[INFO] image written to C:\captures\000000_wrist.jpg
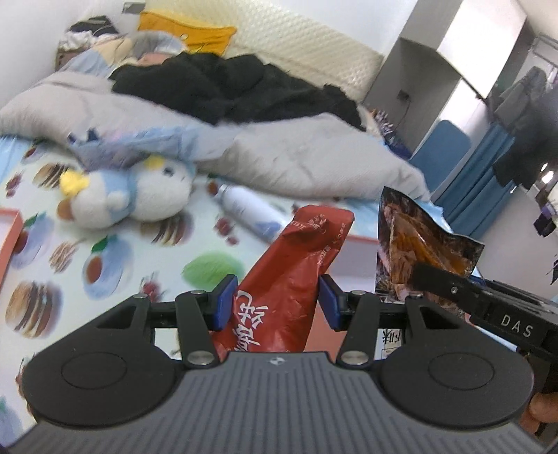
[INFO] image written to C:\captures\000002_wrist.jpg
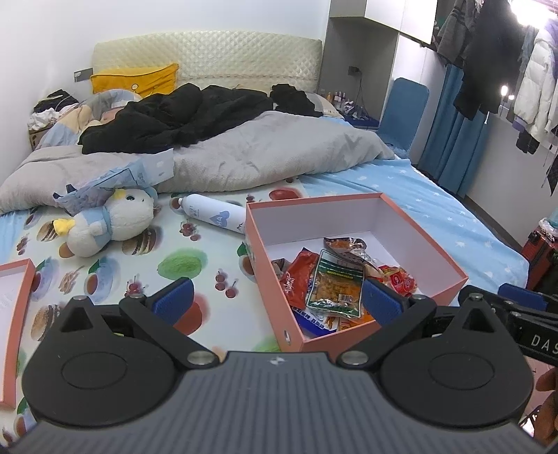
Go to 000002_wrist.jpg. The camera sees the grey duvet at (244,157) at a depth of 780 mm.
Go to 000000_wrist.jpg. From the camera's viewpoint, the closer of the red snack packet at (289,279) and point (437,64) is the red snack packet at (289,279).
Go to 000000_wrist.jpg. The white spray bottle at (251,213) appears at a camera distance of 512 mm.
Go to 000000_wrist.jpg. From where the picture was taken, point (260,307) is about 137 mm away.
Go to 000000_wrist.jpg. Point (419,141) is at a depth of 1820 mm.
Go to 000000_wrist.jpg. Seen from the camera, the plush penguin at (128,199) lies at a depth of 371 mm.
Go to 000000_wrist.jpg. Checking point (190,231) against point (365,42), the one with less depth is point (190,231).
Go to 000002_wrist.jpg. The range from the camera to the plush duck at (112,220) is 476 mm.
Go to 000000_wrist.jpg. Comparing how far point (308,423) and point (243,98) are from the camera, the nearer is point (308,423).
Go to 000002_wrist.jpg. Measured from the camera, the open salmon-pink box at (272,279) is 370 mm away.
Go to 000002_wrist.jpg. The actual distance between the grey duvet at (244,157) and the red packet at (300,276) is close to 454 mm.
